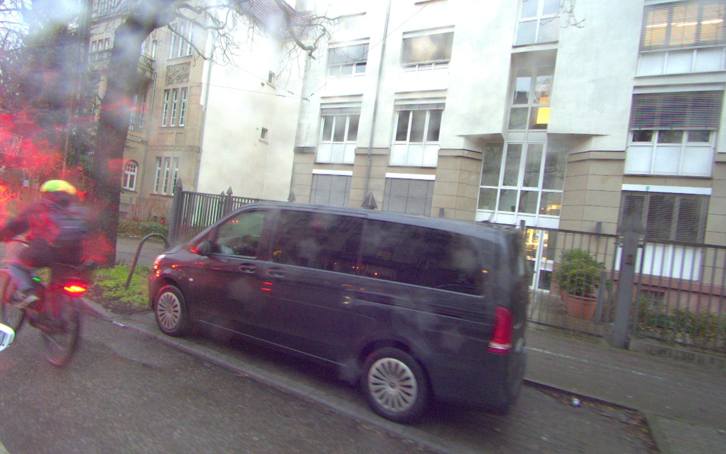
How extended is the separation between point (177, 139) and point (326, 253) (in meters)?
22.0

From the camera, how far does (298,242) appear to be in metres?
3.97

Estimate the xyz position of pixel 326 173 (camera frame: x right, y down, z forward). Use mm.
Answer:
(-1709, -2801, 16938)

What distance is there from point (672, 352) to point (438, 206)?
29.5 ft

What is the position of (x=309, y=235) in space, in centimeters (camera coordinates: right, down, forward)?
(-55, -2, 373)

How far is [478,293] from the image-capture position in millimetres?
3058

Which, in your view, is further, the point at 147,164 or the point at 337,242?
the point at 147,164

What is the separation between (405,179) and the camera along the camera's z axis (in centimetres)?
1519

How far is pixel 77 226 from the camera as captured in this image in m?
3.43

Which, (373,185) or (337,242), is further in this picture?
(373,185)

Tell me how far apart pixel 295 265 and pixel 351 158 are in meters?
13.3

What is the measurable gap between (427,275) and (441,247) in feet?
0.89

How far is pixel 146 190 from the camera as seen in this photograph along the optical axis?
23.2 meters

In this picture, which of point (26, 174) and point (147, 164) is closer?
point (26, 174)

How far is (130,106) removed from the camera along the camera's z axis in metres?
7.62

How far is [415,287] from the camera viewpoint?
329cm

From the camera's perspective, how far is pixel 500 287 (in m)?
3.02

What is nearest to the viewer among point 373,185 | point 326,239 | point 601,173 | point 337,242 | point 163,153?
point 337,242

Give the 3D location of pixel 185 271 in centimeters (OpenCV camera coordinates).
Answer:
(-232, 43, 483)

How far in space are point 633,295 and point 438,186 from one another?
8573 millimetres

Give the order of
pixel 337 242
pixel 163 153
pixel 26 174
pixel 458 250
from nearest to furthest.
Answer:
pixel 458 250, pixel 337 242, pixel 26 174, pixel 163 153

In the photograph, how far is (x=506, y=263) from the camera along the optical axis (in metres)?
2.99

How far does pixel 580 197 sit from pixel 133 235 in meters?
18.6
